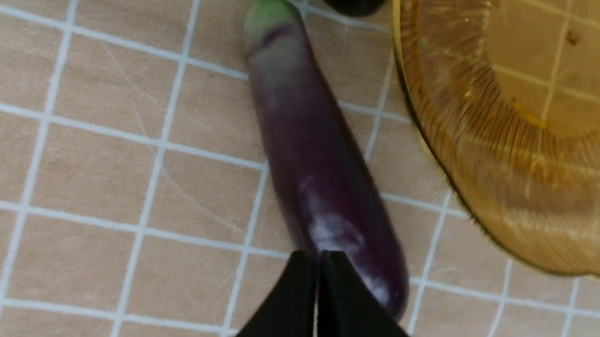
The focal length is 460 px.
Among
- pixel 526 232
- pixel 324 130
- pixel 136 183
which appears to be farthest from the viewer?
pixel 526 232

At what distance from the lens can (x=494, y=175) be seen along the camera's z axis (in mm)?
237

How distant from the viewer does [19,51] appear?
0.195 meters

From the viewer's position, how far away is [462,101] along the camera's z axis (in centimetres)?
23.7

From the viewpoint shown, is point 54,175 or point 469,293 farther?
point 469,293

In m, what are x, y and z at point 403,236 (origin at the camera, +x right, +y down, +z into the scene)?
(0.053, 0.035, 0.235)

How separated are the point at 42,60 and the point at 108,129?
0.038 metres

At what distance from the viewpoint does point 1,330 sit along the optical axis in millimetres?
196

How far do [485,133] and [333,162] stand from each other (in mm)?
105

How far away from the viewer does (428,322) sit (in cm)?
24.0

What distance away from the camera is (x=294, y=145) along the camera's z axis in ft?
0.599

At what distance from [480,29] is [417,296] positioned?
0.470 ft

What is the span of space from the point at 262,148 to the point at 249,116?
0.016 meters

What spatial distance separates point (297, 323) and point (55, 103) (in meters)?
0.165

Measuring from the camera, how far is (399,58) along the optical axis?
0.646ft

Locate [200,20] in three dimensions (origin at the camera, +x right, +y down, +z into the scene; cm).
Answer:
(-4.5, -6.7, 21.0)

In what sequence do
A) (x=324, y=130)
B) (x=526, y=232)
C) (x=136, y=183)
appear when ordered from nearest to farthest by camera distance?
(x=324, y=130) → (x=136, y=183) → (x=526, y=232)

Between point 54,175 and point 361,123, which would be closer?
point 54,175

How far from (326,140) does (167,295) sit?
0.337 feet

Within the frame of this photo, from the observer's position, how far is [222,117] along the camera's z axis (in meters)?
0.213

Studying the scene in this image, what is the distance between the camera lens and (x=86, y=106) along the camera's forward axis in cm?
20.0

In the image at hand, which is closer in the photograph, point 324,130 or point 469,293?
point 324,130

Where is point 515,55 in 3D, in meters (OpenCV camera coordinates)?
(0.115, -0.061, 0.245)
